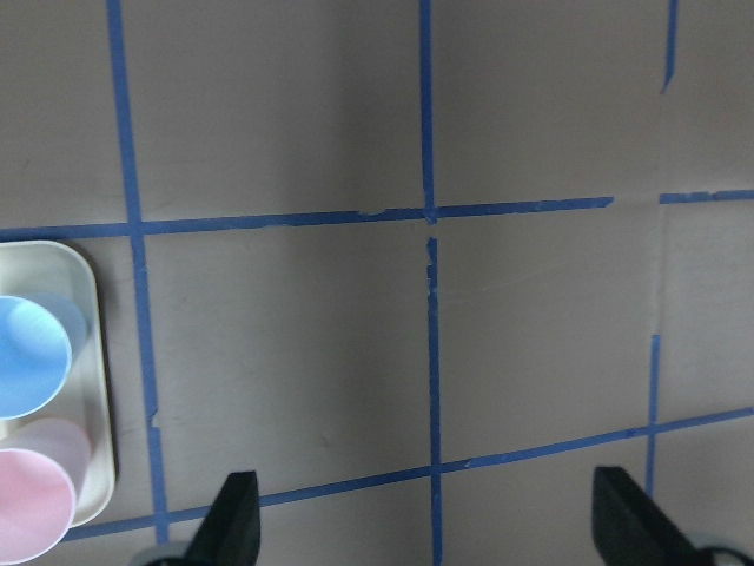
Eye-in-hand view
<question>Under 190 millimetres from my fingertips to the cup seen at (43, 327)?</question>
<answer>no</answer>
